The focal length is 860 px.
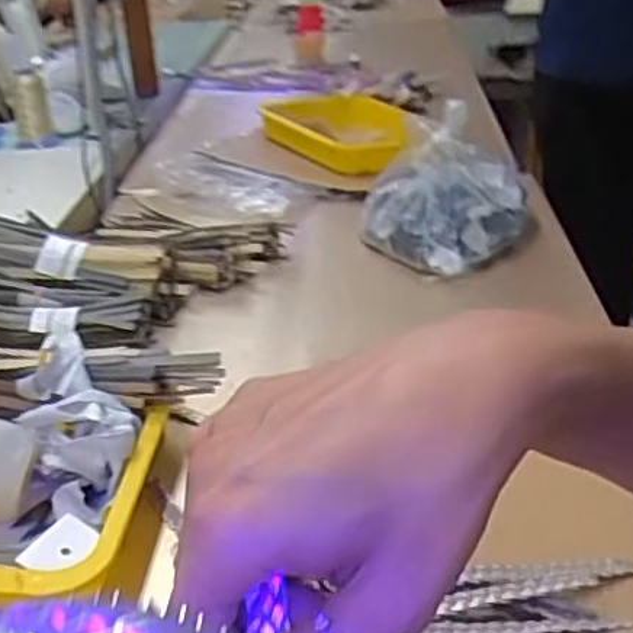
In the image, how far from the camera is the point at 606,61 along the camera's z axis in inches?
41.13

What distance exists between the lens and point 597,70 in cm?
105.5

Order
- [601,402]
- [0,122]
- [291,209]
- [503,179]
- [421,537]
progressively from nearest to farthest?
1. [421,537]
2. [601,402]
3. [503,179]
4. [291,209]
5. [0,122]

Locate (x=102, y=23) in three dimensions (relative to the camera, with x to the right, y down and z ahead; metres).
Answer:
(-0.355, -0.479, 1.445)

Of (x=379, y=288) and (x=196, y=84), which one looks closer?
(x=379, y=288)

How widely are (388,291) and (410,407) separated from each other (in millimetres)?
616

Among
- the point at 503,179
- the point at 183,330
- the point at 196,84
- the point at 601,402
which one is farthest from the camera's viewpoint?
the point at 196,84

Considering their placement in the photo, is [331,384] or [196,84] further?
[196,84]

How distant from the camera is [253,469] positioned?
22.2 cm

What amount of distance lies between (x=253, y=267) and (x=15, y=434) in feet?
1.207

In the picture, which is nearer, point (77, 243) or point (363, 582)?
point (363, 582)

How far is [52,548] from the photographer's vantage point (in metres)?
0.503

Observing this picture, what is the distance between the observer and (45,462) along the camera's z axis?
541 millimetres

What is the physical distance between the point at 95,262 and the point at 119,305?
0.216 feet

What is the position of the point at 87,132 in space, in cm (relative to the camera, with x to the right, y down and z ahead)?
(-32.8, -26.2, 123.6)

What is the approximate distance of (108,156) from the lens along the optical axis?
112.1cm

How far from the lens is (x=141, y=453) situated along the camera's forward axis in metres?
0.536

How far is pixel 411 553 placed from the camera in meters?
0.215

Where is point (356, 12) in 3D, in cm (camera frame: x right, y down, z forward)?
(8.3, -69.7, 211.6)

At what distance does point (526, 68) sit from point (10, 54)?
1247mm

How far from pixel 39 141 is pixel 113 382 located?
28.87 inches

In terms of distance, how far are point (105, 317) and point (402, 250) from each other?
30.0 centimetres

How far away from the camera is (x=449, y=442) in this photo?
8.51 inches
